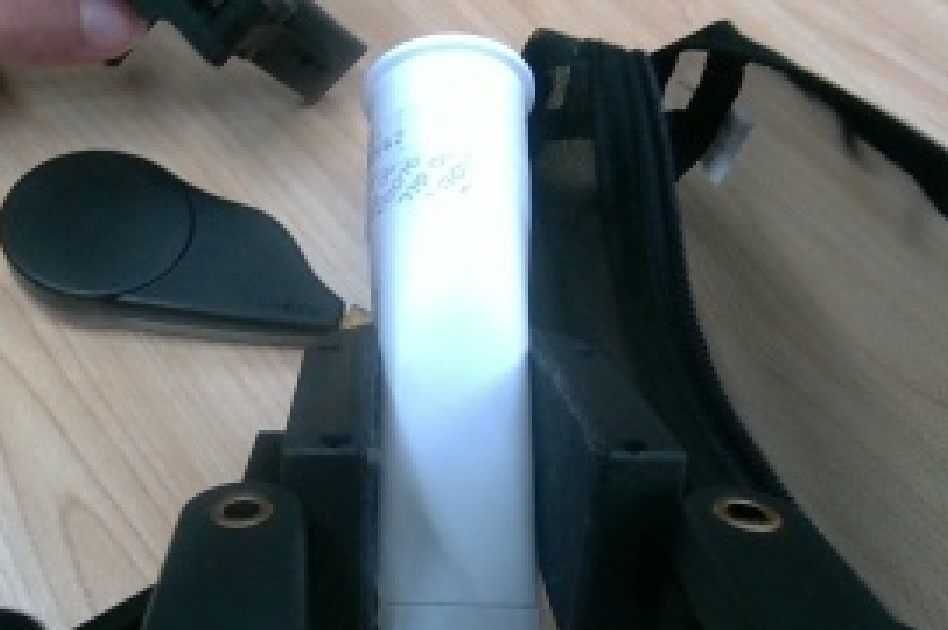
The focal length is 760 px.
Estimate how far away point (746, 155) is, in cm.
26.4
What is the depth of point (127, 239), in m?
0.19
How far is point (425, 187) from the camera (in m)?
0.11
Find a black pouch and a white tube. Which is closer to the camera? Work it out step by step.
Black pouch: at (802, 278), depth: about 23.9 cm
White tube: at (449, 89), depth: about 10.9 cm
Depths: 10.9 < 23.9
Closer to the camera: white tube
